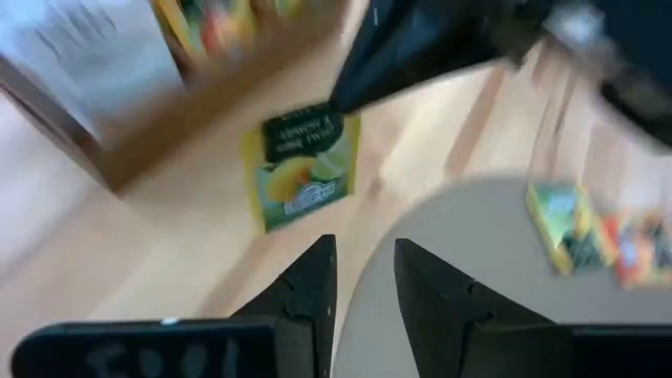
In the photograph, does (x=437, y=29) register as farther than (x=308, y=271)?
Yes

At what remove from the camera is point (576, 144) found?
354 millimetres

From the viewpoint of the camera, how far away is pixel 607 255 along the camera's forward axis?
0.977ft

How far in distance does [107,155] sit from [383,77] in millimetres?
153

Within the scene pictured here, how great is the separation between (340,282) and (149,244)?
0.396 feet

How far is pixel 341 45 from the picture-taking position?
12.66 inches

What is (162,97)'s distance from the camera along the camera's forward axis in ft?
0.65

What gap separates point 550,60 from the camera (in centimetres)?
40.8

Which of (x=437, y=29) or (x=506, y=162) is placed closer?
(x=437, y=29)

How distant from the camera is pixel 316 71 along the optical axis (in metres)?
0.30

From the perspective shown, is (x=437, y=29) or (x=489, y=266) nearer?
(x=437, y=29)

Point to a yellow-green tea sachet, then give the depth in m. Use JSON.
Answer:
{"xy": [302, 169], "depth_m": 0.168}

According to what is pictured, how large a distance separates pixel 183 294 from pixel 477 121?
0.29 meters

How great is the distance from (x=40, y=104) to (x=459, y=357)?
0.21 meters

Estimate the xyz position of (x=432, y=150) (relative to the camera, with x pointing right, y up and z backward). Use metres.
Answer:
(0.081, 0.036, -0.296)

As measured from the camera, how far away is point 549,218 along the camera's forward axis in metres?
0.30

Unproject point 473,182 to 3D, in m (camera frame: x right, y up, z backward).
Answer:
(0.116, 0.008, -0.293)

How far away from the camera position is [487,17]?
0.11 meters
